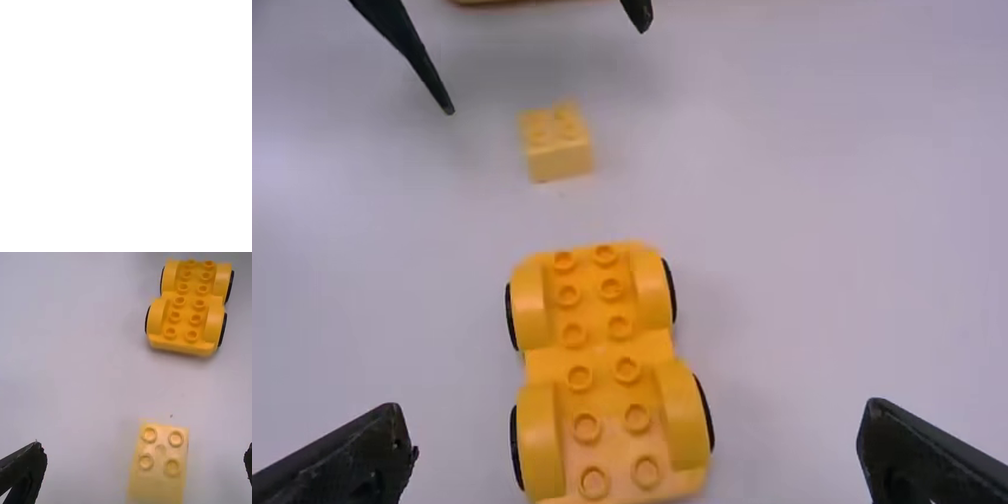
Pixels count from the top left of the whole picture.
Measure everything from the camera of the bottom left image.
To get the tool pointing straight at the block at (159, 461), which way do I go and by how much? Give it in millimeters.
right: 10 mm, then down: 24 mm
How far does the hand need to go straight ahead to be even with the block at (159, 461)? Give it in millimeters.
17 mm
